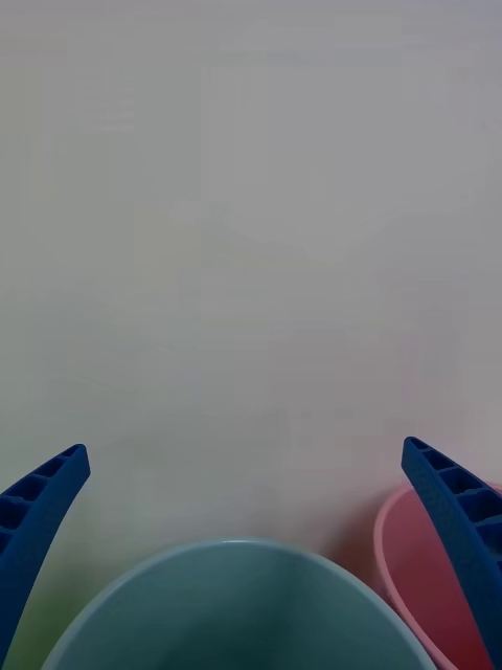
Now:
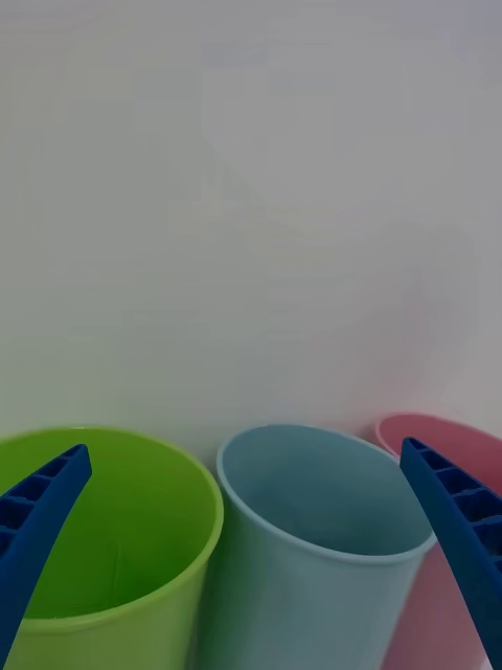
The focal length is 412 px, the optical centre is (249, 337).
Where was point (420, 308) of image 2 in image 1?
[453, 317]
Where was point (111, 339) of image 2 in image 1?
out of view
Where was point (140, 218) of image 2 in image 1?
out of view
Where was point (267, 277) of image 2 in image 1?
[143, 302]
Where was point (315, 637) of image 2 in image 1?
out of view
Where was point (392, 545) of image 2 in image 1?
out of view
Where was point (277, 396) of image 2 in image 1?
[202, 488]
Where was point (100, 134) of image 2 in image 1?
out of view
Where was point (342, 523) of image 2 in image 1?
out of view
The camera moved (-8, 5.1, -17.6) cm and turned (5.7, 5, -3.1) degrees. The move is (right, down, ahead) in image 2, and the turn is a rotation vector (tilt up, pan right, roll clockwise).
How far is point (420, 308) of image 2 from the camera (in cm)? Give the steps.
In image 1: (453, 317)
Lens distortion: small
Corrected for the turn = (453, 317) rotated by (-5.7, -5, 3.1) degrees = (410, 368)
Disparity in y = 368 - 308 = 60 px
Pixels from centre = 368 - 337 = 31 px
Depth = (focal length · move down - pixels from centre · move ahead) / disparity = (412 · 5.1 - 31 · (-17.6)) / 60 = (2101.2 - (-545.6)) / 60 = 2646.8 / 60 = 44.1 cm
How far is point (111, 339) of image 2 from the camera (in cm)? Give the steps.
In image 1: out of view, so can't triangulate
Estimated depth ≈ 32.4 cm
